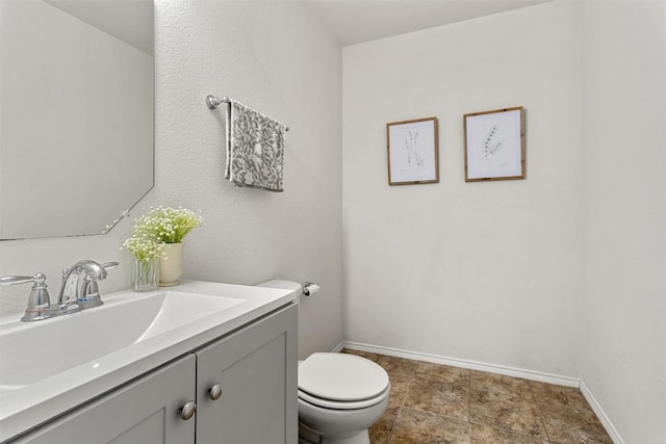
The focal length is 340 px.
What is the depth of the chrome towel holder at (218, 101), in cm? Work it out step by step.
Edge pixels: (205, 102), (288, 126)
Real span ≈ 35.5 cm
Span in pixels = √((288 − 205)² + (126 − 102)²) = 86 px
Depth = focal length × real span / span in pixels = 340 × 35.5 / 86 = 140.3 cm
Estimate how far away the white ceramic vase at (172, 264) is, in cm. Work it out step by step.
Edge pixels: (171, 243), (169, 286)
Real span ≈ 14.2 cm
Span in pixels = √((171 − 169)² + (286 − 243)²) = 43 px
Depth = focal length × real span / span in pixels = 340 × 14.2 / 43 = 112.3 cm
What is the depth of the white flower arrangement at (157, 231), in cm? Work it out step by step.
Edge pixels: (130, 253), (191, 209)
Real span ≈ 24.4 cm
Span in pixels = √((191 − 130)² + (253 − 209)²) = 75 px
Depth = focal length × real span / span in pixels = 340 × 24.4 / 75 = 110.6 cm
